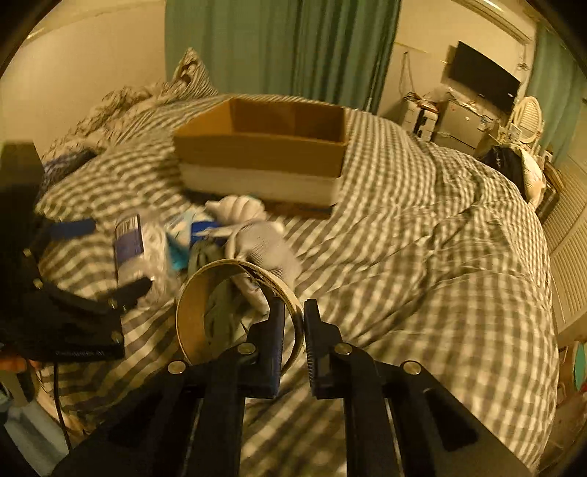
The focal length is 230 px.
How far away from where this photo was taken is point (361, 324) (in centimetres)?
21.3

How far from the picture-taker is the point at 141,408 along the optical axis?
0.141 feet

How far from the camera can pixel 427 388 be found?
5.2 centimetres

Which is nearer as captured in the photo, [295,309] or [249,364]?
[249,364]

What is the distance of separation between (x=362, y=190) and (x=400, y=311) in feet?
0.73

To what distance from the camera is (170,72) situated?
0.68 meters

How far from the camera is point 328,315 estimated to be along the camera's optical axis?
21.7cm

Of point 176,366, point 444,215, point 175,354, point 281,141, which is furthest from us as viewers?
point 444,215

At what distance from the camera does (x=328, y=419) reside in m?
0.12

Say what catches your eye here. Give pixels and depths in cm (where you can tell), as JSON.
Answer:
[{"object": "open cardboard box", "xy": [264, 154], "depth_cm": 24.1}, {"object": "tan tape roll", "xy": [219, 304]}]

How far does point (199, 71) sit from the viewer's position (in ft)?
1.87

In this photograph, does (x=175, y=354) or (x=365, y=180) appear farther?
(x=365, y=180)

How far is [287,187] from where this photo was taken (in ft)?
0.89

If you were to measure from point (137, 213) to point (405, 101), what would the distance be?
2171 millimetres

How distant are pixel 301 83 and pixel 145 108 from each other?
2021 mm

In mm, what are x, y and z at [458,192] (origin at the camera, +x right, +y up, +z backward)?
(349, 115, -376)

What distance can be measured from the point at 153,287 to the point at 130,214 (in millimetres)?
87

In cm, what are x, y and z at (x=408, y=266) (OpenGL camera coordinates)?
(14.2, -2.4, -25.4)
